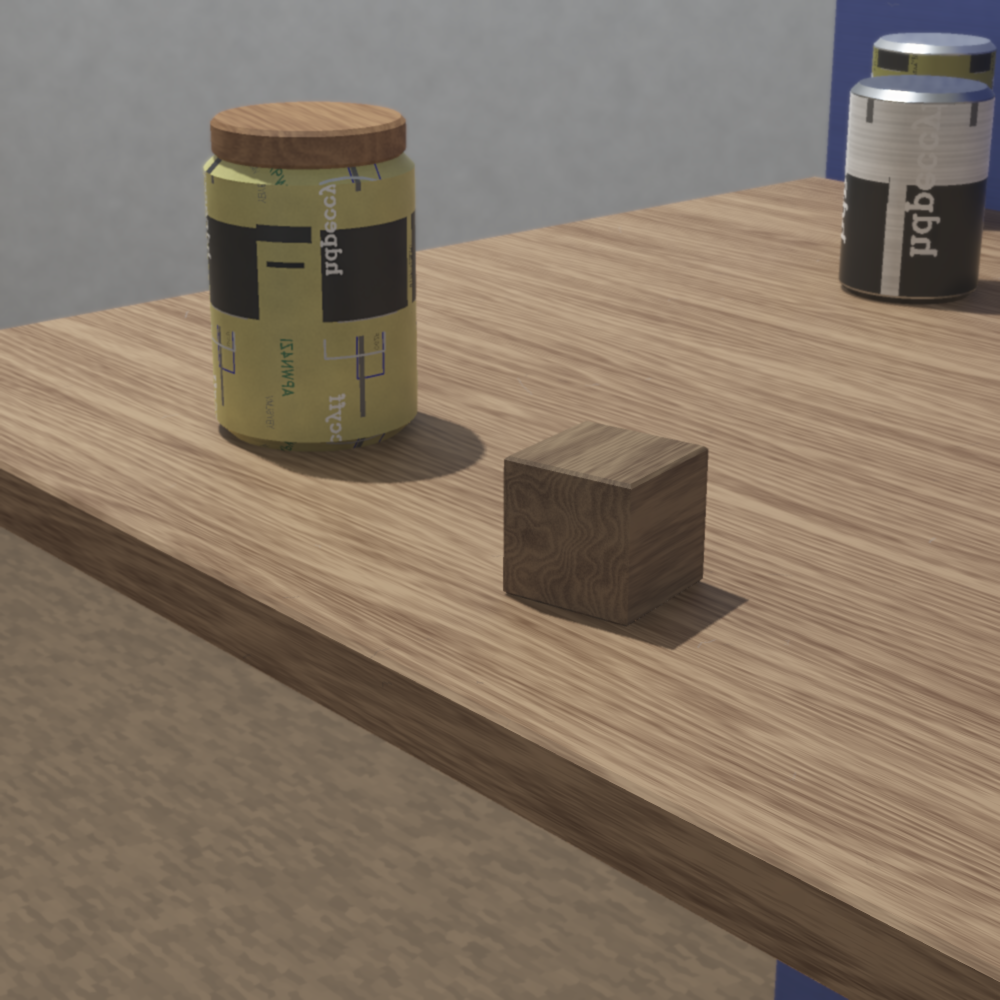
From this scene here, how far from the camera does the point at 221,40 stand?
13.120 feet

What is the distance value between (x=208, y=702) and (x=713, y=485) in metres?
1.936

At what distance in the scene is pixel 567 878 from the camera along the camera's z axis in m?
2.200

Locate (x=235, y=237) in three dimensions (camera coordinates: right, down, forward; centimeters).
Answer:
(-10.4, -10.4, 77.0)

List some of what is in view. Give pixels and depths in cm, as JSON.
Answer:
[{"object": "can", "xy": [915, 188], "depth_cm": 100.3}, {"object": "jar", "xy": [312, 274], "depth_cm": 76.5}]

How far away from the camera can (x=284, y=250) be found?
762 millimetres

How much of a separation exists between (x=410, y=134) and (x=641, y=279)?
9.911 ft

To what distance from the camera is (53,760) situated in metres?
2.460

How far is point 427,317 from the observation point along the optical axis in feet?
3.274

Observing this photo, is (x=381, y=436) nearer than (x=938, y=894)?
No

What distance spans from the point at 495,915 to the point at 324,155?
149.5 cm

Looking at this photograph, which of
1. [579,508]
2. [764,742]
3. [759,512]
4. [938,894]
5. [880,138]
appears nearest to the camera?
[938,894]

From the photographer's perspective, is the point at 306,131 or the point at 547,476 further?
the point at 306,131

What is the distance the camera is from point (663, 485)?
24.85 inches

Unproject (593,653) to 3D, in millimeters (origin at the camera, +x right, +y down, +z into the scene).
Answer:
(29, 48, 613)

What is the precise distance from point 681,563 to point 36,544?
0.272m

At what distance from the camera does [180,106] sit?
405.6cm

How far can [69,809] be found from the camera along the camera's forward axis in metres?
2.342
